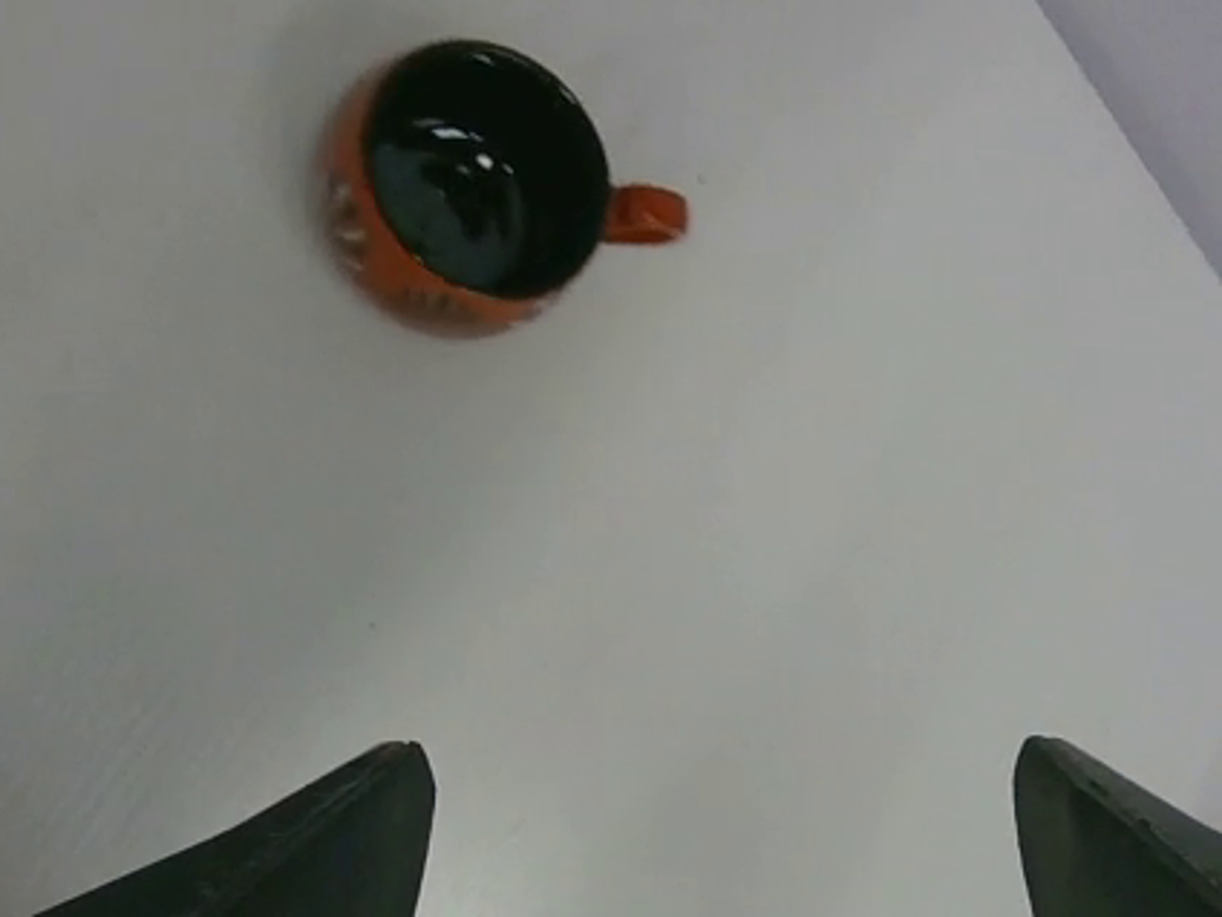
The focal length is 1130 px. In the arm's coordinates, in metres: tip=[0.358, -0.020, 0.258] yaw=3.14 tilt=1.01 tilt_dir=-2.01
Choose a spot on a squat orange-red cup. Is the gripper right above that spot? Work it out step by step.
Squat orange-red cup: at (471, 191)
Where the gripper would land: (298, 689)
Error right in the image ≈ 0.044 m
Error up in the image ≈ 0.154 m
Image right, in the arm's axes = (cos(yaw), sin(yaw)) = (cos(3.14), sin(3.14)) = (-1.000, 0.002)
Image up, in the arm's axes = (-sin(yaw), cos(yaw)) = (-0.002, -1.000)
Move = error right × image right + error up × image up = 0.044 × (-1.000, 0.002) + 0.154 × (-0.002, -1.000) = (-0.044, -0.154) m
Goal = tip + move = (0.358, -0.020) + (-0.044, -0.154) = (0.314, -0.174) m
Length of the move = √((-0.044)² + (-0.154)²) = 0.160 m
Lined up (within 0.02 m)? 0.160 ≥ 0.02, so no
